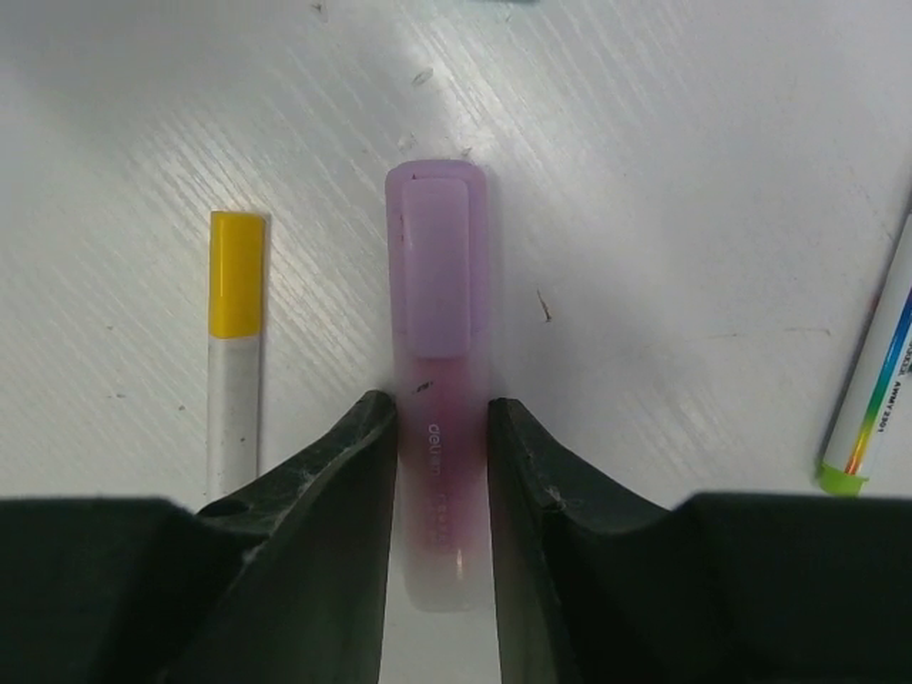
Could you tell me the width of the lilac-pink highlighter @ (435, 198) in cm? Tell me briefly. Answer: Roughly 2.2 cm.
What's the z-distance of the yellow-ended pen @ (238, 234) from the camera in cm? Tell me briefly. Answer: Roughly 13.5 cm.
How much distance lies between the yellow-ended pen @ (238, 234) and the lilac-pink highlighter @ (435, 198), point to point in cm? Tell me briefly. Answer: Somewhere around 4.9 cm.
